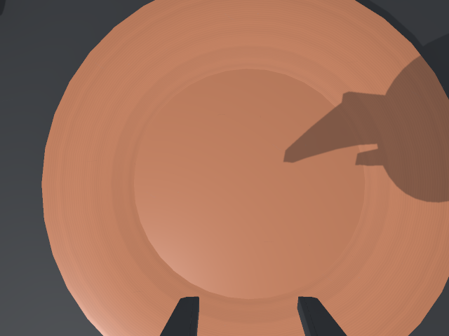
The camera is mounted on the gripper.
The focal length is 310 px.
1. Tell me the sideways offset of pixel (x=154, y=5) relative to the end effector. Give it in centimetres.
5.3 cm to the left
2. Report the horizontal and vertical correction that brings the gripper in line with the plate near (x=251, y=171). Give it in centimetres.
1.0 cm to the right, 1.2 cm up
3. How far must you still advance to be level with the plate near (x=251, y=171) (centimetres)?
10.5 cm
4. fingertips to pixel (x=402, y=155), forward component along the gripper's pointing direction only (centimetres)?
9.7 cm
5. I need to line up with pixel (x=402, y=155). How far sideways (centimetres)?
10.5 cm to the right
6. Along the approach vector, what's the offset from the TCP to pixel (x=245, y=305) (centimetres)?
7.1 cm
